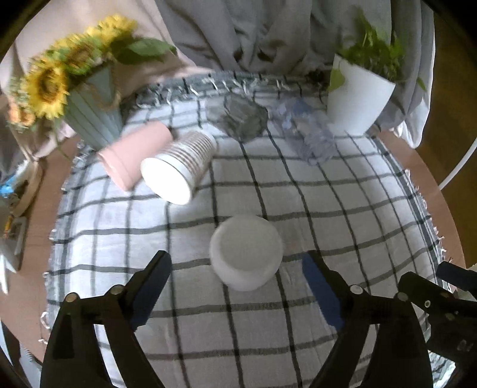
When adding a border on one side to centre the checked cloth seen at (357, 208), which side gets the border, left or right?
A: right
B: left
A
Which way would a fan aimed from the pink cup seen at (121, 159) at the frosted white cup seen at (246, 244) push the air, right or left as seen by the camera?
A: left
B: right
B
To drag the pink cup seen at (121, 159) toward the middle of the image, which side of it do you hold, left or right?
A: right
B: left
A
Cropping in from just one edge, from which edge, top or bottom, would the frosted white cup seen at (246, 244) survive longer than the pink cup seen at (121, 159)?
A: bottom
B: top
B
